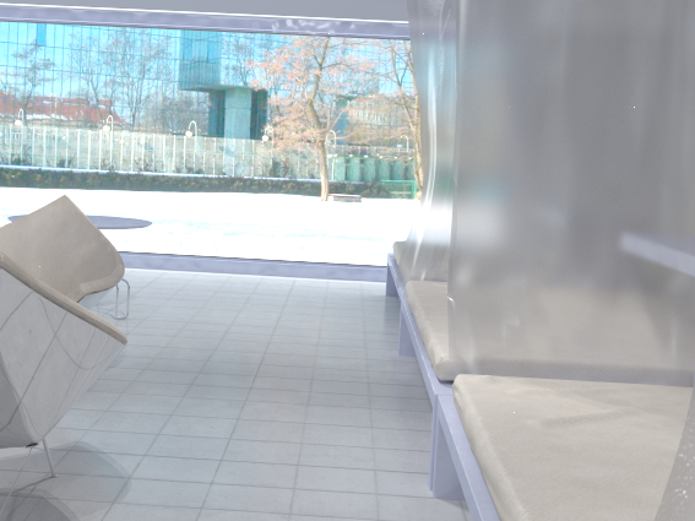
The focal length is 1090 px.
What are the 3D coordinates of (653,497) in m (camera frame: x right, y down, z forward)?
(0.58, 0.45, 2.13)

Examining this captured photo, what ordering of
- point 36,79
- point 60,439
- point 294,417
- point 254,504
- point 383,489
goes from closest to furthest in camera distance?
point 254,504 → point 383,489 → point 60,439 → point 294,417 → point 36,79

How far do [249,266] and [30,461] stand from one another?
5.13 meters

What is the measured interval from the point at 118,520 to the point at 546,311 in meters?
1.39

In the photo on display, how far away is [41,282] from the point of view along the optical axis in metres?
2.55

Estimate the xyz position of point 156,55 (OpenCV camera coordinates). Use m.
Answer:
(-1.77, -1.90, 9.94)

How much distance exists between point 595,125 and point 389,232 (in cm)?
685

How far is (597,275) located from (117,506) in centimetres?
155

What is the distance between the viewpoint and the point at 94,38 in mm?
9926

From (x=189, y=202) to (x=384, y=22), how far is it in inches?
111

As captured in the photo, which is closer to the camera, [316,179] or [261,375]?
[261,375]

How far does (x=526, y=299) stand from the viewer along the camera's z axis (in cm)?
331

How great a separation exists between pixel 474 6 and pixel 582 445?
1381 millimetres

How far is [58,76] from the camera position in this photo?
996 centimetres

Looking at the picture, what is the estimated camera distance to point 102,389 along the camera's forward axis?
14.5 ft

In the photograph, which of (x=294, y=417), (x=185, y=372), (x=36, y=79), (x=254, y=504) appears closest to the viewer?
(x=254, y=504)

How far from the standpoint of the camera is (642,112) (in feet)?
10.7

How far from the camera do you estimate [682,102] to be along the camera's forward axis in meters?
3.26

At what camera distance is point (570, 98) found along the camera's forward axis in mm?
3257

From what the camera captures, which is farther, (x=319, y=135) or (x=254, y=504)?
(x=319, y=135)

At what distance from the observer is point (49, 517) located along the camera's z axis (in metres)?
2.93

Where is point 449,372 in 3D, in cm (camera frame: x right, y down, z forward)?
(32, 35, 347)

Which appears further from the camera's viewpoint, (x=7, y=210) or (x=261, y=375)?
(x=7, y=210)
